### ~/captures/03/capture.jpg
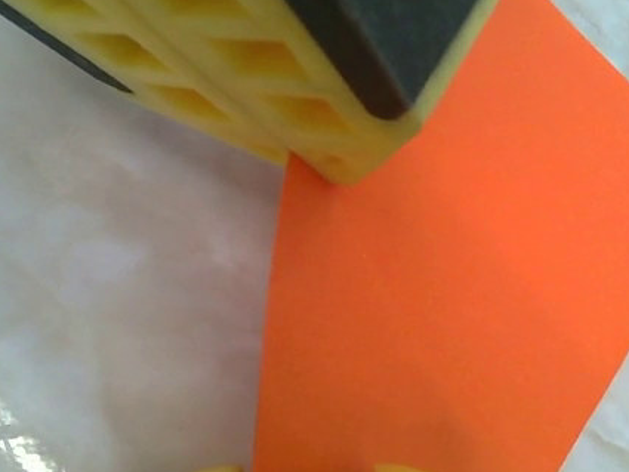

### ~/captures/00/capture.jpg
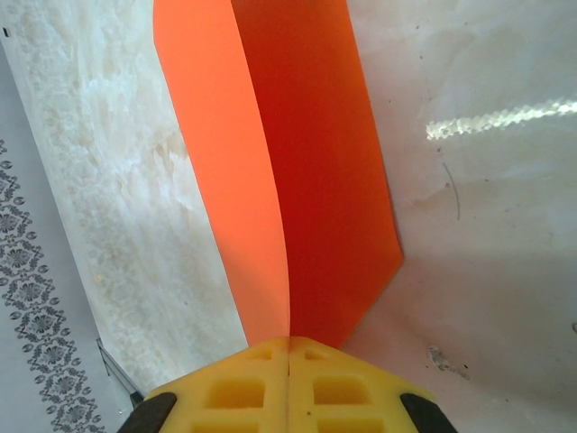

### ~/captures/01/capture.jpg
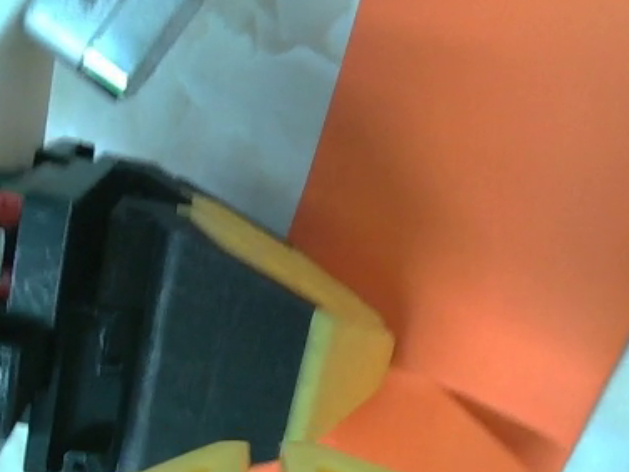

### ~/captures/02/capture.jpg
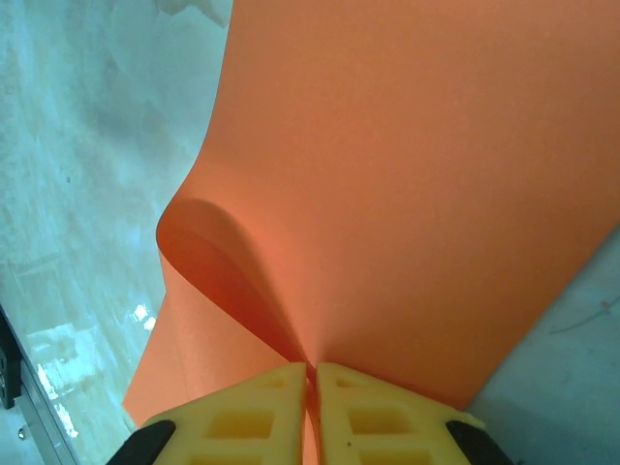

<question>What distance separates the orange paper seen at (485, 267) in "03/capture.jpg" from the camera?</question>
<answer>Approx. 14 centimeters</answer>
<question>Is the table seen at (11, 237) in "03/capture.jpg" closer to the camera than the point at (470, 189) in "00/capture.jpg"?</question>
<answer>No</answer>
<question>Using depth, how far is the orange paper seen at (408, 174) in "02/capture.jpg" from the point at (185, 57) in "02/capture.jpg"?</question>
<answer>Approx. 8 centimeters</answer>
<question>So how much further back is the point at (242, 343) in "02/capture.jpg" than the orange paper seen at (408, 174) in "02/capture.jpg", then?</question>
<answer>Approx. 4 centimeters</answer>
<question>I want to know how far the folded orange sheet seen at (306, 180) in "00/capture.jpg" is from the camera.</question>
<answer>Approx. 8 centimeters</answer>
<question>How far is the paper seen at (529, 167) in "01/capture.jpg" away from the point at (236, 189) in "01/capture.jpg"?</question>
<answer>Approx. 9 centimeters</answer>
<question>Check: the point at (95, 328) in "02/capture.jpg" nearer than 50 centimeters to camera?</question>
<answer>Yes</answer>
